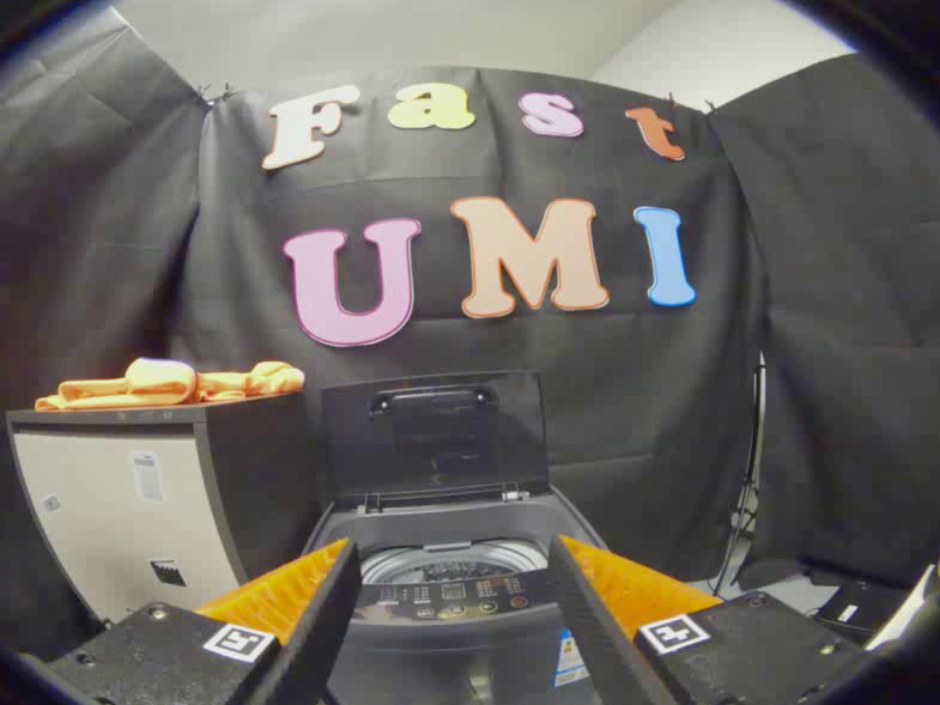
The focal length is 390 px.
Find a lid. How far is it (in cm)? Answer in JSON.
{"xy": [431, 435], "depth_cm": 62.9}
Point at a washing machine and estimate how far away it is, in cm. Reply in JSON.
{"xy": [458, 503], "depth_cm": 62.0}
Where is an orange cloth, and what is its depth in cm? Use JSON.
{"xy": [159, 383], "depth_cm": 33.2}
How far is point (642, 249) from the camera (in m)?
0.793
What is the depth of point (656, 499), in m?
0.876
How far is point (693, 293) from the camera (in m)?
0.812
